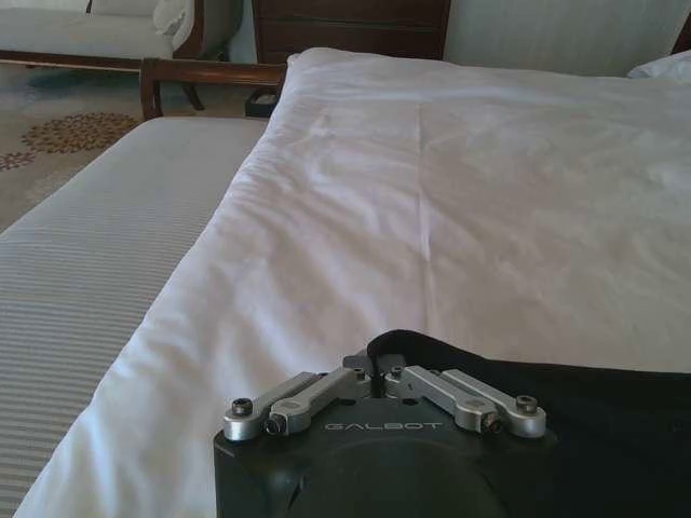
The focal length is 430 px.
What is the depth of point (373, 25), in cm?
245.5
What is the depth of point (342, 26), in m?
2.471
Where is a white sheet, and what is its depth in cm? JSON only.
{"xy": [500, 213], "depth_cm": 58.2}
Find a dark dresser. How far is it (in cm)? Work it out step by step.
Position in the image: (392, 27)
Edges: (255, 31), (445, 31)
Span in the image = 445 - 255 = 190 px
Actual span ≈ 112.1 cm
Depth = focal length × actual span / span in the image = 430 × 112.1 / 190 = 253.7 cm
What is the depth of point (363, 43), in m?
2.518
